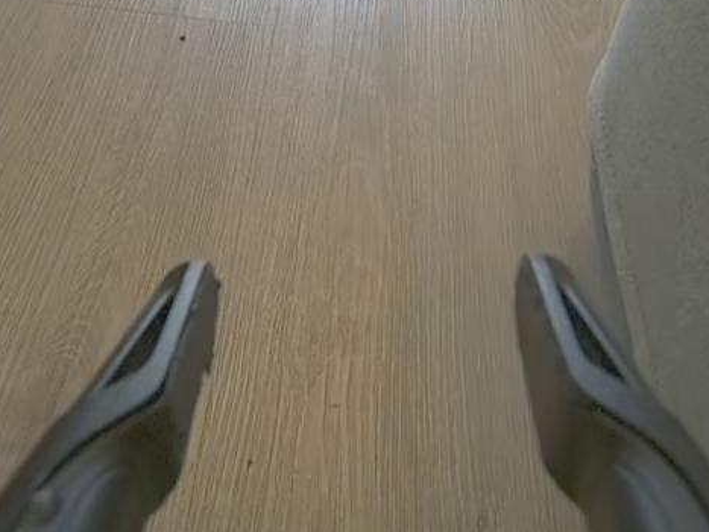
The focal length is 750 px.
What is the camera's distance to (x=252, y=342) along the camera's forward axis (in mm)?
424

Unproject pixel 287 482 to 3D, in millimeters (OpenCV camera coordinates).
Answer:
(-33, 104, 387)

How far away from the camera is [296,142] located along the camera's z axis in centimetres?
50.4

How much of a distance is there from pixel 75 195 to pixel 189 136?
8.2 centimetres

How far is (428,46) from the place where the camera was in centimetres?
56.7

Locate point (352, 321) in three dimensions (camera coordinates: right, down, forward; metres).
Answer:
(-0.001, 0.031, 0.435)

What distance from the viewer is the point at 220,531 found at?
37.3cm

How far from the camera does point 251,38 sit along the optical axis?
0.558 meters

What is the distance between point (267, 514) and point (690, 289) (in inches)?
8.64

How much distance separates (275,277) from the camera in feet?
1.465

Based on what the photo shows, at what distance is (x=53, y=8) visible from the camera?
558 millimetres

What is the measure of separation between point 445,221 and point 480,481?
15.9 cm

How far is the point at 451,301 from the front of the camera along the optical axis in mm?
448

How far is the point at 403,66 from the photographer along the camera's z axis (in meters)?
0.553

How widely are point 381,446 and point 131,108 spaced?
282 millimetres

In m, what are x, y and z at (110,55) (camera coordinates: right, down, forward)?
(-0.179, -0.153, 0.535)

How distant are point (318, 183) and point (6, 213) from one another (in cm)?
19.1
